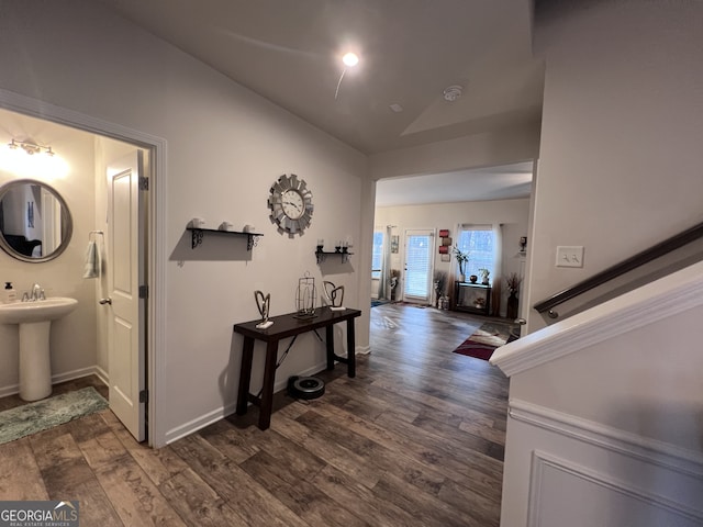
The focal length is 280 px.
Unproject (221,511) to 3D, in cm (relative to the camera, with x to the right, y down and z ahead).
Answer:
(-70, 132, 149)

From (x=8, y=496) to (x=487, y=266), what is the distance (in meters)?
7.40

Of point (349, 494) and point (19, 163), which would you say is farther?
point (19, 163)

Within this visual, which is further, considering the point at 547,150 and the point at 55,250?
the point at 55,250

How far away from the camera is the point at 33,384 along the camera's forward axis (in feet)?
7.86

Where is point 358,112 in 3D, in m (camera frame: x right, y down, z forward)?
(0.07, -1.43, 2.63)

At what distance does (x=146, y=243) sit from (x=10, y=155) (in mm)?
1785

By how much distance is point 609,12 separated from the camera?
64.7 inches

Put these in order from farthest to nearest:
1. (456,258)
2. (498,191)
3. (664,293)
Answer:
(456,258), (498,191), (664,293)

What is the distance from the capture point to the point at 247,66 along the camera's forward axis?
80.0 inches

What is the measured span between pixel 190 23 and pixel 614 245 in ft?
9.37

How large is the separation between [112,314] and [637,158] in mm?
3755

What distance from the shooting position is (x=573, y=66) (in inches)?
68.6

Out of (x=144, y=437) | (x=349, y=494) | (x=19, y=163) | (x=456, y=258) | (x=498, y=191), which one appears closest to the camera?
(x=349, y=494)

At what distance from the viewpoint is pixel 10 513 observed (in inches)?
56.4

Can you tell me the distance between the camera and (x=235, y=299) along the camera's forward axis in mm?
2344

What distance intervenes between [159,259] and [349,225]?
84.4 inches

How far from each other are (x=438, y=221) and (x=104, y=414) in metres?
7.02

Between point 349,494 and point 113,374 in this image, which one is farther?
point 113,374

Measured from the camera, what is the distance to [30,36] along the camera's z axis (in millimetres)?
1367

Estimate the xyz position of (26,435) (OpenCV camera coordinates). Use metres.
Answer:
(-2.29, 1.21, 1.97)

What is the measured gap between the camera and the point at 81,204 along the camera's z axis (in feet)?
9.25

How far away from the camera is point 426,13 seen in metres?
1.59
